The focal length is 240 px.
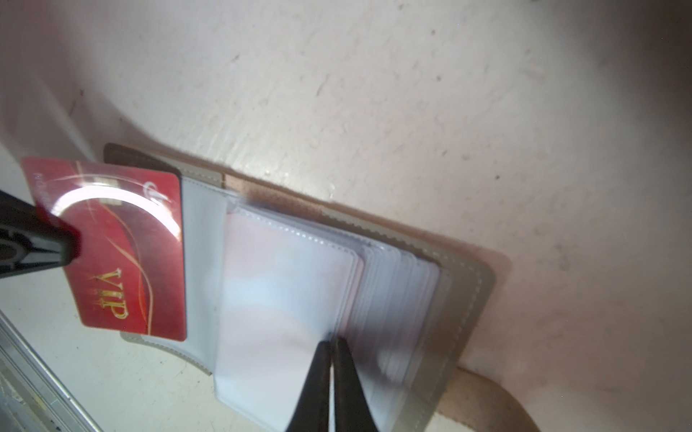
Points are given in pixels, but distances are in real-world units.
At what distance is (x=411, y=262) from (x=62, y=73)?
173 mm

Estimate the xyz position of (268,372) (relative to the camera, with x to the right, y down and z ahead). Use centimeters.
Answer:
(-2.9, 6.5, 10.7)

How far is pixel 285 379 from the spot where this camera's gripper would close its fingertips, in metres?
0.027

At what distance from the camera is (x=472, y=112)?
2.64 inches

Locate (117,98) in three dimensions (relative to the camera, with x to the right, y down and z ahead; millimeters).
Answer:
(-94, -48, 105)

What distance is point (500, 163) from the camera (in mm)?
68

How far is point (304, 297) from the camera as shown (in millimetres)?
92

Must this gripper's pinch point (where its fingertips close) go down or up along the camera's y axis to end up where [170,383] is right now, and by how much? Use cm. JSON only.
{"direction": "down", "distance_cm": 4.8}

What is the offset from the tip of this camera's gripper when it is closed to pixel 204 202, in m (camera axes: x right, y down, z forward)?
(-0.052, -0.056, 0.004)

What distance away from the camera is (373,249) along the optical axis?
80 mm

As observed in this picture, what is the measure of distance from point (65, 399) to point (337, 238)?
0.970 ft

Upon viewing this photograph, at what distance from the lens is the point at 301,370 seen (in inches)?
3.96

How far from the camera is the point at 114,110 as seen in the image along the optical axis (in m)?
0.108

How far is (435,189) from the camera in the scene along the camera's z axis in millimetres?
75

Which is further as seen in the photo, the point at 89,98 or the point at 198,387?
the point at 198,387

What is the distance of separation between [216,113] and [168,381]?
0.157m

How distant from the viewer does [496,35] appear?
0.202ft

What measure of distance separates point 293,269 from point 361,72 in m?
0.066

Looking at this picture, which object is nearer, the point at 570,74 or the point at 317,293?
the point at 570,74

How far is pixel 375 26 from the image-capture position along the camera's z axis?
0.068 m

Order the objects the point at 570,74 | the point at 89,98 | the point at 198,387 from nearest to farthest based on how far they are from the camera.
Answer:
1. the point at 570,74
2. the point at 89,98
3. the point at 198,387

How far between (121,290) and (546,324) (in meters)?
0.174

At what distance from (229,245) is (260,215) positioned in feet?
0.066

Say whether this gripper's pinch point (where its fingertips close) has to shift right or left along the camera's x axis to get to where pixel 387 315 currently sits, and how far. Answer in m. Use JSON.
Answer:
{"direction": "right", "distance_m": 0.020}

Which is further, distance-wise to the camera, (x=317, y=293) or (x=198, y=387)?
(x=198, y=387)

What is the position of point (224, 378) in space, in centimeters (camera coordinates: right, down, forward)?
(-5.3, 7.4, 11.7)

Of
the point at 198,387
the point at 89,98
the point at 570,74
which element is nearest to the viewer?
the point at 570,74
